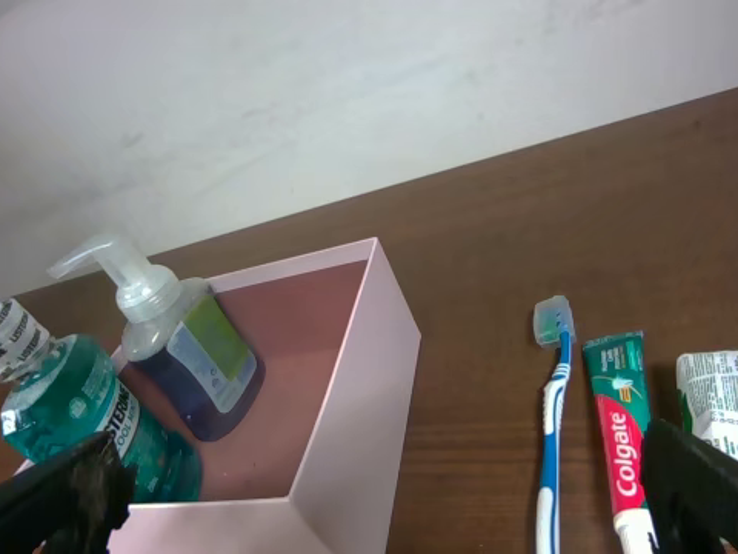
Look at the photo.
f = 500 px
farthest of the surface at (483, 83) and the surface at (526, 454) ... The surface at (483, 83).
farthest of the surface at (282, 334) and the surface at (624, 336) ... The surface at (282, 334).
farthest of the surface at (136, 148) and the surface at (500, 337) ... The surface at (136, 148).
